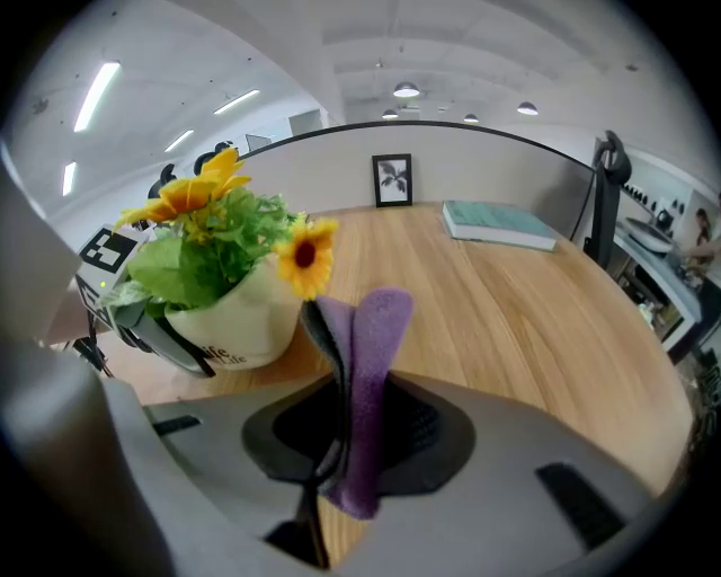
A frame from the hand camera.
- depth check: point column 463, row 330 beyond the purple cloth at column 366, row 371? Answer yes or no.
- Yes
- Would point column 373, row 327 be farther from the viewpoint than point column 380, row 246? Answer yes or no.
- No
- Report the depth value at point column 501, row 234.
- Roughly 10.7 in.
- Tell me: point column 507, row 201 or point column 446, row 143, which is nearer the camera?
- Point column 446, row 143 is in front.
